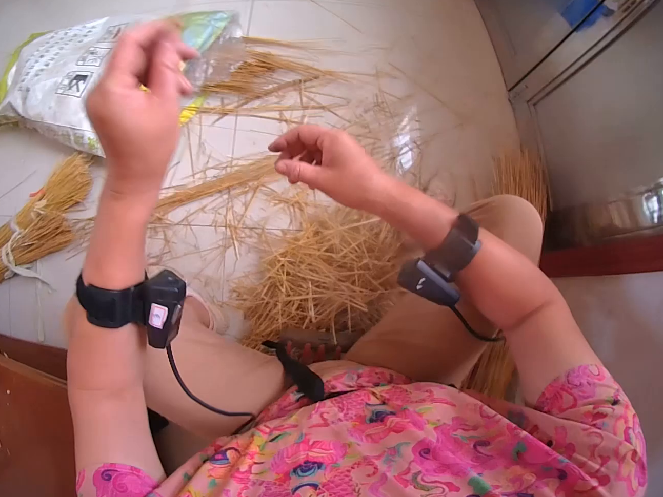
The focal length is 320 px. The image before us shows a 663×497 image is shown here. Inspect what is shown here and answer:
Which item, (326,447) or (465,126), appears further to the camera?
(465,126)

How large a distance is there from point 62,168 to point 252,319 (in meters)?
0.678

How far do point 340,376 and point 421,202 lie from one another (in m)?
0.257

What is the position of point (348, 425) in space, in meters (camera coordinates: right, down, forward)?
(0.024, 0.184, 0.293)

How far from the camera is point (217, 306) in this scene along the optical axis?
716mm

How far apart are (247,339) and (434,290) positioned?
0.496m

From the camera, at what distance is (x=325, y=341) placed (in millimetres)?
580

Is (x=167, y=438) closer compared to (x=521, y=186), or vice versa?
(x=167, y=438)

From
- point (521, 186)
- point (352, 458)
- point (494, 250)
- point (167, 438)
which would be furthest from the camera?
point (521, 186)

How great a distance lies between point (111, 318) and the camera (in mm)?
209

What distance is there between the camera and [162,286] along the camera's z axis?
22.5 cm

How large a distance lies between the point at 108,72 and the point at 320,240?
59.8cm

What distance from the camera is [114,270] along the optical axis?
0.666 ft

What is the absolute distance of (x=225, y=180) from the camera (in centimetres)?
74.0

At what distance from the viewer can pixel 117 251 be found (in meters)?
0.200

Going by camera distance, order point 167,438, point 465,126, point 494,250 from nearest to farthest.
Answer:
point 494,250 → point 167,438 → point 465,126

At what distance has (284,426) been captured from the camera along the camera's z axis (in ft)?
0.942

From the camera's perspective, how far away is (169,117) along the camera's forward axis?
177mm

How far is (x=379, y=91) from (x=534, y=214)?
0.647 m

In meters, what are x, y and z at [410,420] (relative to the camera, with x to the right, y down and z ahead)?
(0.081, 0.163, 0.264)

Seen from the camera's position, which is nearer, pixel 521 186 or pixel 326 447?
pixel 326 447

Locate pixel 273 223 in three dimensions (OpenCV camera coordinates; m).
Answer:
(-0.141, -0.062, 0.757)

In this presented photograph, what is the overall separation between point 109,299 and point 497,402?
374mm
